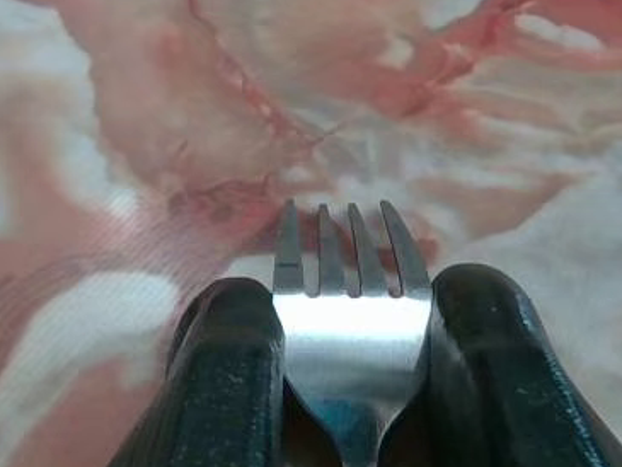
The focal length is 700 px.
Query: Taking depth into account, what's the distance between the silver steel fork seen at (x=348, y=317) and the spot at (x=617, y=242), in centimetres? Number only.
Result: 6.1
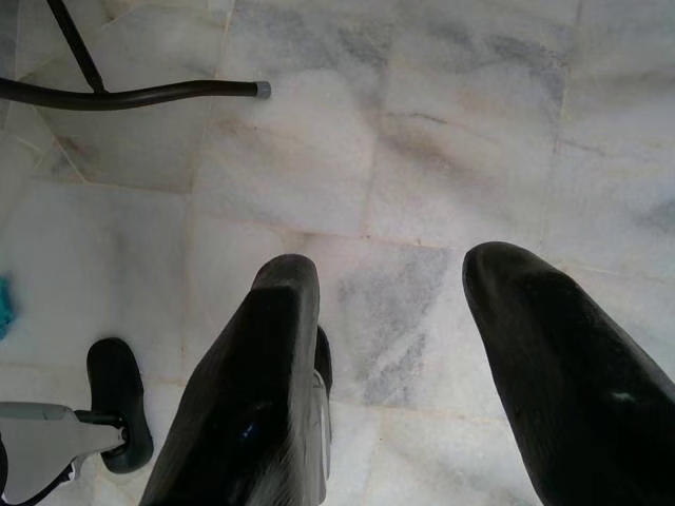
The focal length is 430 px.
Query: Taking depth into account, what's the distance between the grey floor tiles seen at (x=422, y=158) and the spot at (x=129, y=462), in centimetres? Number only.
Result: 62.6
